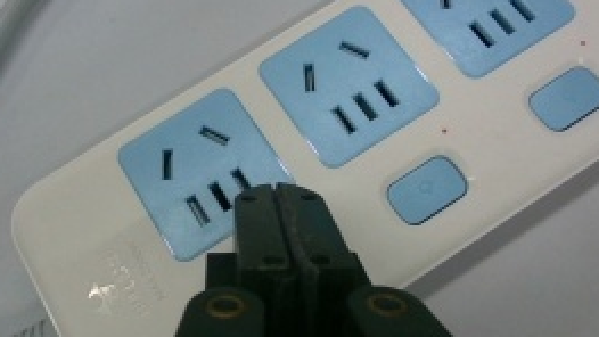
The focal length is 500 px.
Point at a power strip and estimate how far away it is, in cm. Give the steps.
Location: (488, 67)
Edge pixels: (277, 35), (422, 274)
Size in the image = sqrt((422 - 277)^2 + (274 - 35)^2) = 280 px
Actual size: about 7.0 cm
Depth = focal length * actual size / size in the image = 500 * 7.0 / 280 = 12.5 cm
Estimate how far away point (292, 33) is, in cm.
13.1
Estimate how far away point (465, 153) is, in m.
0.118
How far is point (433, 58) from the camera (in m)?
0.124
